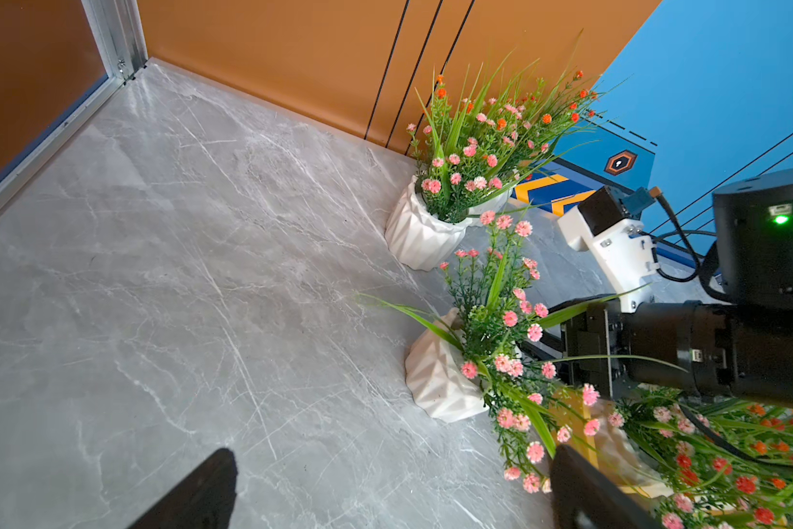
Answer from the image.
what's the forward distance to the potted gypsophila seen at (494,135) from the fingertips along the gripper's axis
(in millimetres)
Still 290 millimetres.
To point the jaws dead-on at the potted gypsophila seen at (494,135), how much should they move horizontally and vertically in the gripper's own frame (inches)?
Move the gripper 3.9 inches right and 2.4 inches up.
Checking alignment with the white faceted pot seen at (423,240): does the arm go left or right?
Looks like right.
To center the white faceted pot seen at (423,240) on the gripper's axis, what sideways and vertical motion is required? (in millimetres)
Move 31 millimetres right and 42 millimetres down.
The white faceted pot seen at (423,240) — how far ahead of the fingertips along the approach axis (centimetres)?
About 29.0 centimetres, forward only.
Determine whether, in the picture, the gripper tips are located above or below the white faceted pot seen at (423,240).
In the picture, the gripper tips are below the white faceted pot seen at (423,240).
